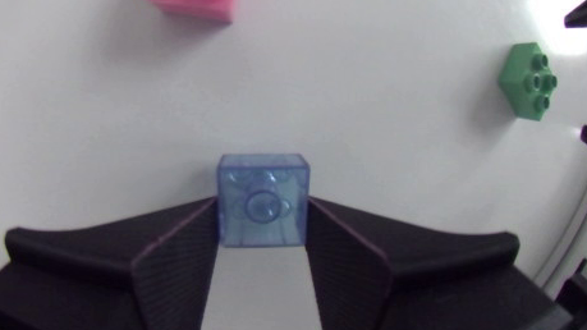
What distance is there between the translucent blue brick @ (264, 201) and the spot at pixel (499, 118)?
0.138m
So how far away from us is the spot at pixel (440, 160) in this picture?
0.134m
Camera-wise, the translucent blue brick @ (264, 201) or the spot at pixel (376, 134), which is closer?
the translucent blue brick @ (264, 201)
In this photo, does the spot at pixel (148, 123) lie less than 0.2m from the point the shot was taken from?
yes
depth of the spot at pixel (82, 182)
0.111m
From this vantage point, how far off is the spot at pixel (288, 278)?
0.138m
